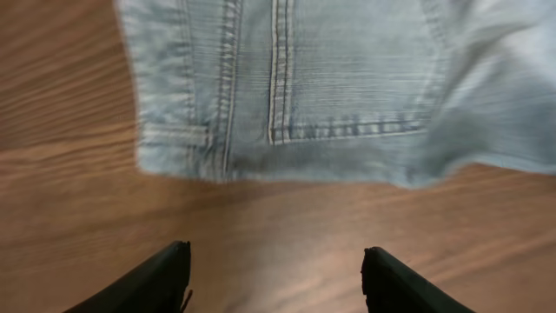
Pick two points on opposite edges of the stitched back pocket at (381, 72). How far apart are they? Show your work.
Real size: about 12.6 cm
Edges: (271, 72), (444, 72)
Size in pixels = 444 - 271 = 173 px
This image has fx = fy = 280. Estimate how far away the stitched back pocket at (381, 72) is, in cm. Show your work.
Depth = focal length * real size / size in pixels = 280 * 12.6 / 173 = 20.4 cm
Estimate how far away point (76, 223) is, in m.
0.226
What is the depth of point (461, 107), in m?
0.203
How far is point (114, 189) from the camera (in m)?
0.222
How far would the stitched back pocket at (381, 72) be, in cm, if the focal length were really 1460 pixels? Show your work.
Depth = focal length * real size / size in pixels = 1460 * 12.6 / 173 = 106.3 cm
